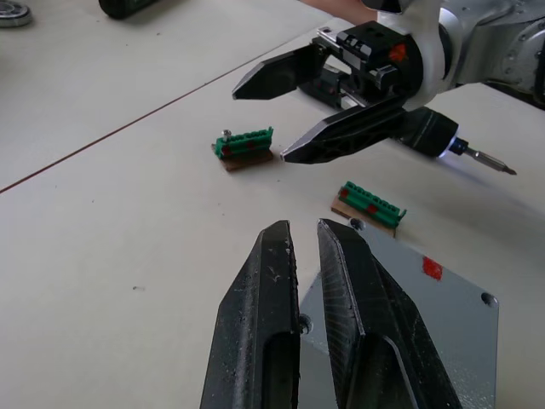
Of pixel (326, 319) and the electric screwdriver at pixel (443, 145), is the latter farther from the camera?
yep
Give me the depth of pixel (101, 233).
about 191 mm
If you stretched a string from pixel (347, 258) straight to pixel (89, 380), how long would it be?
about 134 mm
